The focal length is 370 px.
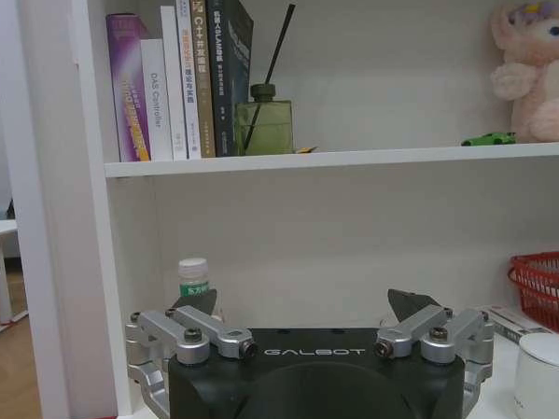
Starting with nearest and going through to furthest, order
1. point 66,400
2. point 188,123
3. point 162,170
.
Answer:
point 162,170 → point 188,123 → point 66,400

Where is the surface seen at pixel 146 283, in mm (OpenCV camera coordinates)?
(-224, 125, 621)

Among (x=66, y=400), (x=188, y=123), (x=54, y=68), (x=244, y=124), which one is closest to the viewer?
(x=188, y=123)

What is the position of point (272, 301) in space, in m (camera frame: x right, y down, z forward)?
(-0.014, 0.191, 0.758)

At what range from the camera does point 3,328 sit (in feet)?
8.91

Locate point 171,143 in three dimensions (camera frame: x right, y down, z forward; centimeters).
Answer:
(-15.5, -9.5, 52.7)

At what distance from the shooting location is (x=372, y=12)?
0.71 meters

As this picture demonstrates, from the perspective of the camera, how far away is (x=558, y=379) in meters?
0.41

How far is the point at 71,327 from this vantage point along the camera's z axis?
73.9 centimetres

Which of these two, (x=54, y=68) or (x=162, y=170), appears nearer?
(x=162, y=170)

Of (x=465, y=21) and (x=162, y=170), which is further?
(x=465, y=21)

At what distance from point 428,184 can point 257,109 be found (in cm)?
39.7

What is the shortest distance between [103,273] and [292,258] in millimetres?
377

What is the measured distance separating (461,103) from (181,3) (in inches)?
22.19

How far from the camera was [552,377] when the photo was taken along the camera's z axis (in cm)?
41.0

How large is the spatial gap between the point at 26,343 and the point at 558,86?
116.54 inches

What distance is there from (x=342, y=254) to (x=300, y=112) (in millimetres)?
298

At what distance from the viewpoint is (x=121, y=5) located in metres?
0.57

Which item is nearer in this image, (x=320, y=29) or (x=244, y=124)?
(x=244, y=124)

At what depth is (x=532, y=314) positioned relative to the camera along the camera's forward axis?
0.73 m

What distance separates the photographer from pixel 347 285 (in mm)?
766

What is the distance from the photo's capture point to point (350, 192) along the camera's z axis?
745 mm

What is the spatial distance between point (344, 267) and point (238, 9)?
0.51 m
